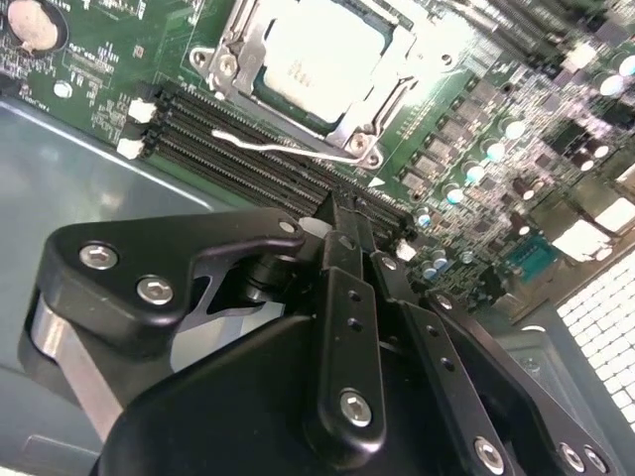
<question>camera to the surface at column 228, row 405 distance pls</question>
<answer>6.1 centimetres</answer>
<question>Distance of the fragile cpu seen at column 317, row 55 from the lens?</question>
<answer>16.6 centimetres</answer>
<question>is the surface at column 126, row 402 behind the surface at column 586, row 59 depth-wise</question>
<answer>No</answer>
